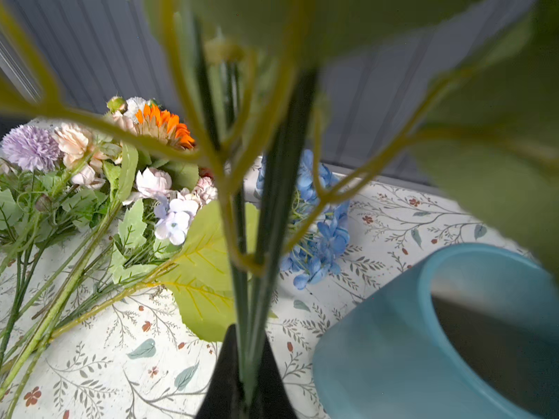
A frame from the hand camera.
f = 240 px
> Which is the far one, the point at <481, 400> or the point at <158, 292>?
the point at <158, 292>
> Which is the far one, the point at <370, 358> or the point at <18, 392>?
the point at <18, 392>
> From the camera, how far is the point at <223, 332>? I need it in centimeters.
26.0 centimetres
